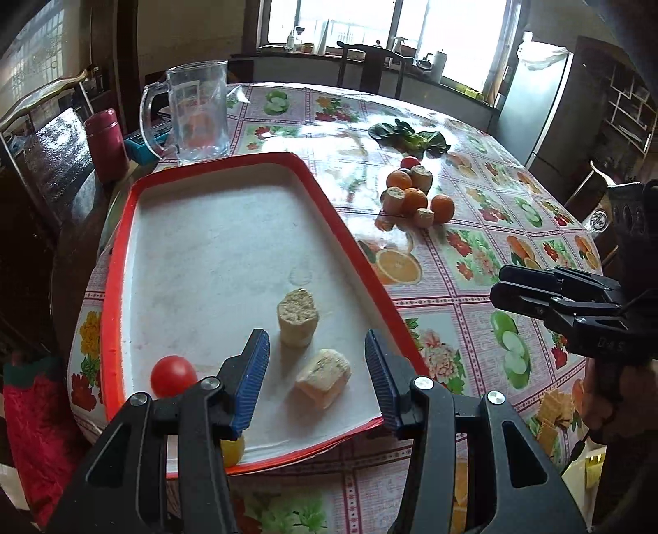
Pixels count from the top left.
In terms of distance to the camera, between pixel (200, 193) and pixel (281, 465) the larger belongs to pixel (200, 193).
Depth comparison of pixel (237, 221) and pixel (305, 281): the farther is pixel (237, 221).
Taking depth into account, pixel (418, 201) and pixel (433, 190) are 9.8 cm apart.
